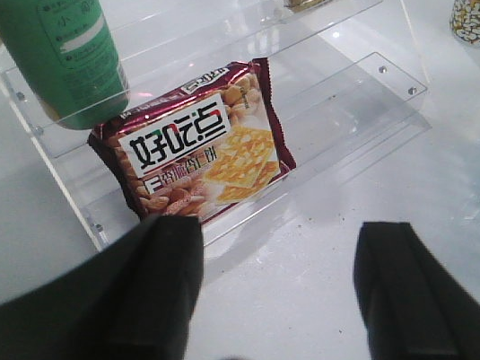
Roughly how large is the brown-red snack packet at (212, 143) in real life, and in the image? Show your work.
True span ≈ 13.6 cm
Edge pixels: (121, 187), (274, 114)
Apparent span = √((274 - 121)² + (187 - 114)²) = 170 px
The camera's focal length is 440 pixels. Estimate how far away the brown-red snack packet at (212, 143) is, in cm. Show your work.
Distance = focal length · true span / apparent span = 440 · 13.6 / 170 = 35.2 cm
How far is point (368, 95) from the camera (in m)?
0.505
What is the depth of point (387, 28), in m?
0.587
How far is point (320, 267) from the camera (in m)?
0.373
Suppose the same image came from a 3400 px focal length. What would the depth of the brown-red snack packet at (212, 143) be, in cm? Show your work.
Distance = focal length · true span / apparent span = 3400 · 13.6 / 170 = 272.0 cm
